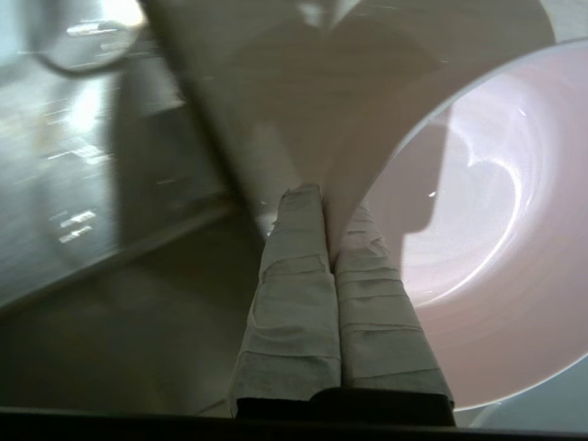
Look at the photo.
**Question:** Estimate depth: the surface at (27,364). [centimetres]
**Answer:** I'd say 36.5 centimeters.

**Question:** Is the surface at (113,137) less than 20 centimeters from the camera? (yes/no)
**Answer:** no

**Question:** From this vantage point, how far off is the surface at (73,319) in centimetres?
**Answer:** Roughly 37.0 centimeters.

